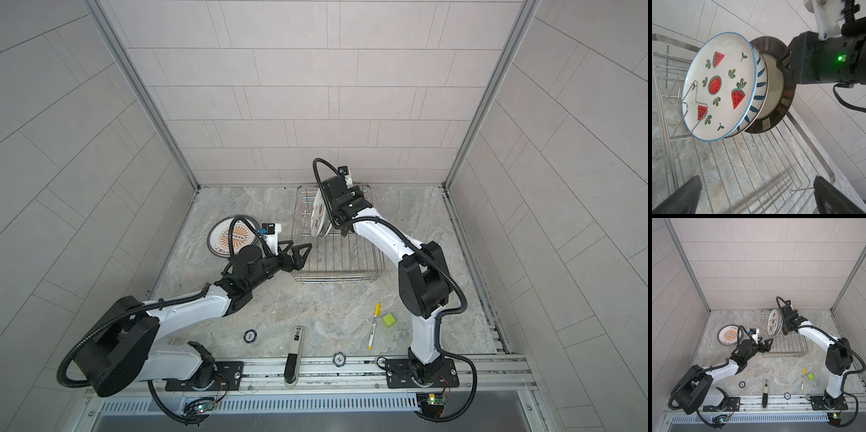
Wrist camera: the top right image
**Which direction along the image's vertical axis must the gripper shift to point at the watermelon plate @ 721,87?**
up

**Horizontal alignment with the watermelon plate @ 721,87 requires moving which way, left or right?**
left

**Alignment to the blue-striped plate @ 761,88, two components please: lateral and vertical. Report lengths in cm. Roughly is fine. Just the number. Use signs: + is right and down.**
[1, -3]

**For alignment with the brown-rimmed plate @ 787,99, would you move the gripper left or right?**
right

